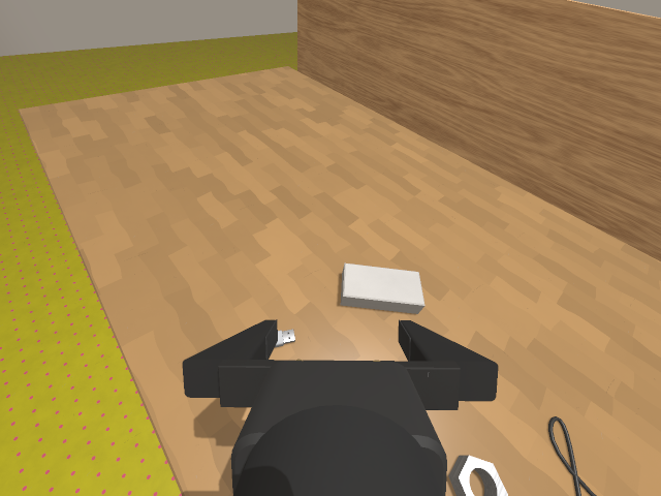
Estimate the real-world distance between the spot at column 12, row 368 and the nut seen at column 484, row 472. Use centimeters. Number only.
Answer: 144
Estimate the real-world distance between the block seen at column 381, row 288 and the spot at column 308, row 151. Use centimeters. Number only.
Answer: 33
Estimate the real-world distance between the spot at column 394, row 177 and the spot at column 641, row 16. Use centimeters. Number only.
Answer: 36
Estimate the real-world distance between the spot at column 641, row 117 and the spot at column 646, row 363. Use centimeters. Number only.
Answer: 34
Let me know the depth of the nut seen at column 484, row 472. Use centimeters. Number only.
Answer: 20
